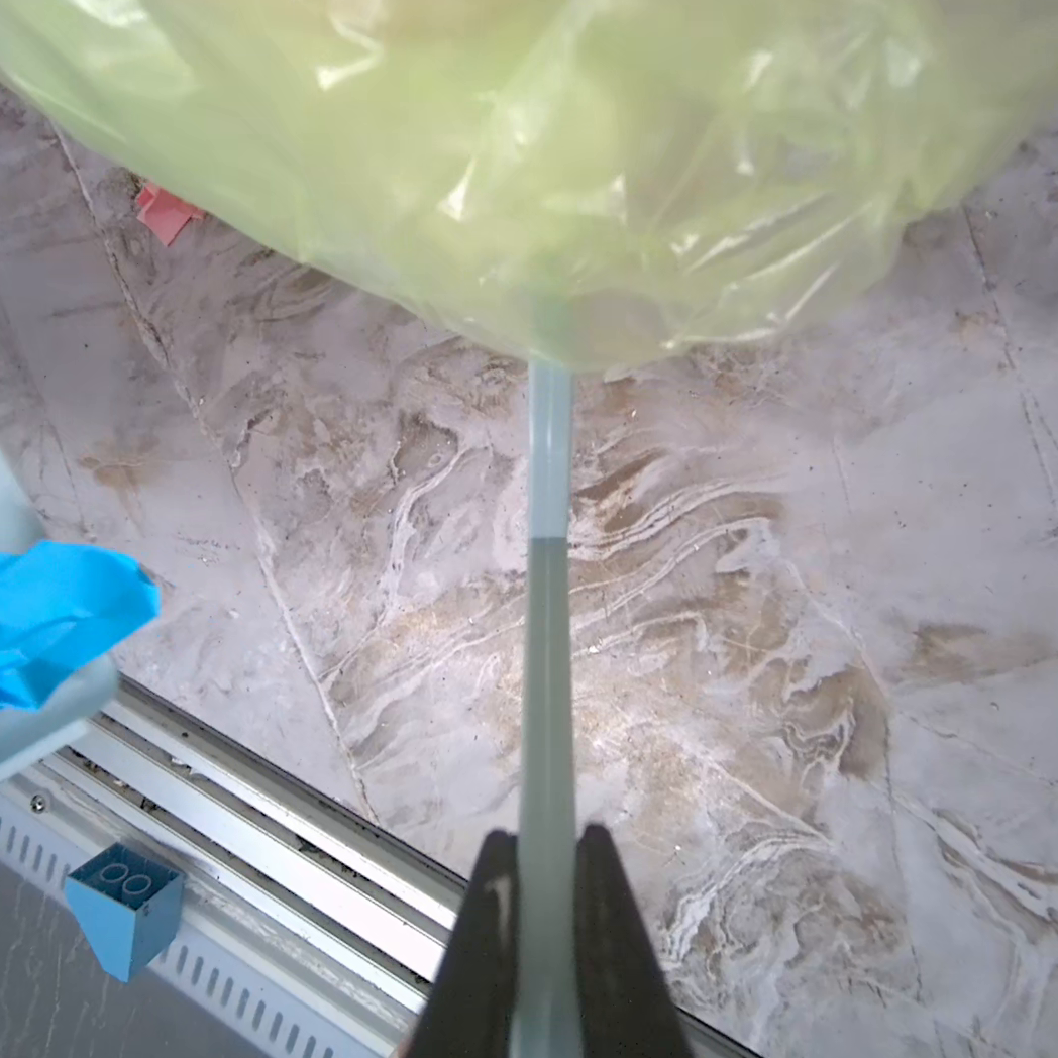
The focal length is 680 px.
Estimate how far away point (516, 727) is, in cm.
32.9
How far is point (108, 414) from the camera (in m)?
0.384
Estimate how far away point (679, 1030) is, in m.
0.062
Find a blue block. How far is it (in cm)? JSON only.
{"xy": [123, 909], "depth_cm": 35.0}
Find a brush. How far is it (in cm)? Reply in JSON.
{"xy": [549, 611], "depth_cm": 10.7}
